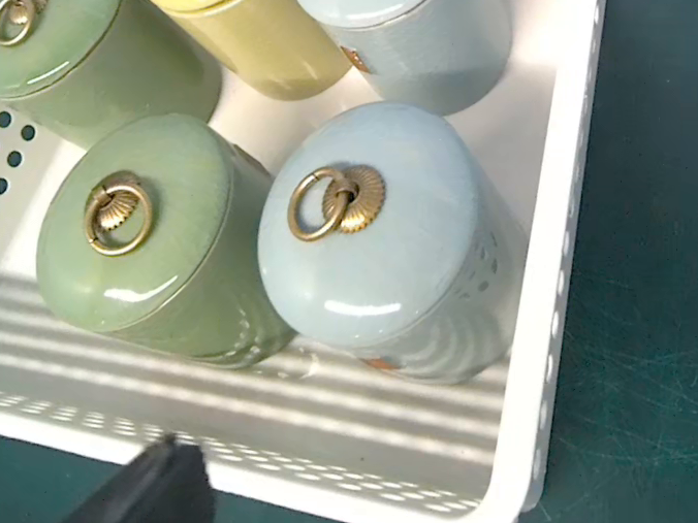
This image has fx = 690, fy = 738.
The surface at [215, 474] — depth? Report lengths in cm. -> approximately 25.0cm
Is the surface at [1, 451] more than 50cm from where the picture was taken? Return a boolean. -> false
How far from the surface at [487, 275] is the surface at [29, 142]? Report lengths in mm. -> approximately 301mm
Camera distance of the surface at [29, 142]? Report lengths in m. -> approximately 0.440m
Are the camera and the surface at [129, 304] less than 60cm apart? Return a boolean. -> true
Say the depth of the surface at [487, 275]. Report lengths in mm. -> approximately 254mm
